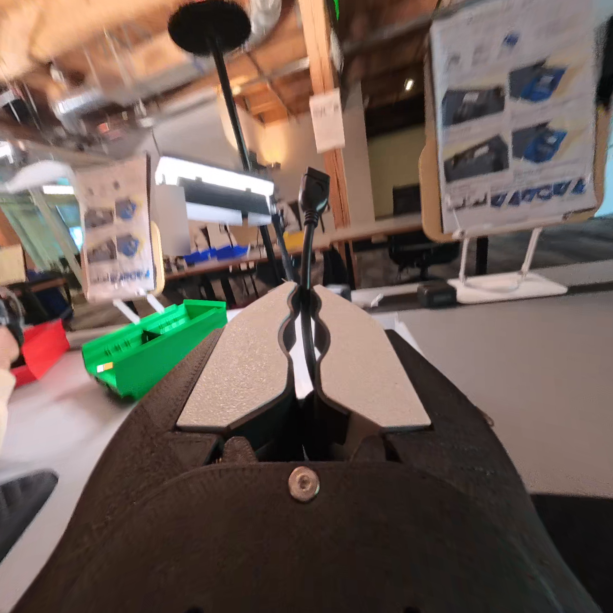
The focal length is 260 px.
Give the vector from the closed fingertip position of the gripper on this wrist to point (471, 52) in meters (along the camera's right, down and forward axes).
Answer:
(0.351, -0.529, 0.401)

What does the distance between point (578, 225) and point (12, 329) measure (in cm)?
532.3

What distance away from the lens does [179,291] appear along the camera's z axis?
256.2 cm

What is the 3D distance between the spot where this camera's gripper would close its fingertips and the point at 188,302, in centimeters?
75.5

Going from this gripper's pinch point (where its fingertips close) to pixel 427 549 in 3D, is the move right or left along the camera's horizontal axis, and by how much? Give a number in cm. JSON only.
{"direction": "right", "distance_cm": 2.0}

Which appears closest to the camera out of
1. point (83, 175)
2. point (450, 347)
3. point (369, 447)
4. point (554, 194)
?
point (369, 447)

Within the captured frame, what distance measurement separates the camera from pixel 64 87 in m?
3.783

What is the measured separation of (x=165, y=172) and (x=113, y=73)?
3.749 m

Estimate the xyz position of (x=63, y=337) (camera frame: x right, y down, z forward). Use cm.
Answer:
(-88.1, 11.4, 93.2)

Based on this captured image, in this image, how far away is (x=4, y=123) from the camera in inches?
137.55

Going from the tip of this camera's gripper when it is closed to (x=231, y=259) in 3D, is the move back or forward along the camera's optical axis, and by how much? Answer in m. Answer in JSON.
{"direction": "forward", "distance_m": 2.069}

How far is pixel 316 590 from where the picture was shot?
3.8 centimetres

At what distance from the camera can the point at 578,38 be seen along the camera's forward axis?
1.635ft

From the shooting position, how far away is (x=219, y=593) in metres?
0.038

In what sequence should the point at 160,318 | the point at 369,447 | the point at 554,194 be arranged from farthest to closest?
1. the point at 160,318
2. the point at 554,194
3. the point at 369,447

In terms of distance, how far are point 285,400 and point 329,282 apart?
2330mm

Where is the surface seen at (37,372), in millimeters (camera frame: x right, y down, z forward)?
(-773, 188, 738)

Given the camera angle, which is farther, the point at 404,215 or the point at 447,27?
the point at 404,215

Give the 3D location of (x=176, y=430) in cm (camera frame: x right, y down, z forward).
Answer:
(-3.2, 3.0, 6.3)

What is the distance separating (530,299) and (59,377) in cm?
121.8

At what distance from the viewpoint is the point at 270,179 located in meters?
0.691

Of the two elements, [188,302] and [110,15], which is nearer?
[188,302]

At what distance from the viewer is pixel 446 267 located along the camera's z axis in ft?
10.143

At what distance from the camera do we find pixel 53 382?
2.292ft

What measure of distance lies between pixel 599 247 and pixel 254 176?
12.260 ft

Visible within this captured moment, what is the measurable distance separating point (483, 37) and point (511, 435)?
0.762 meters

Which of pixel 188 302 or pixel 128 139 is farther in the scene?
pixel 128 139
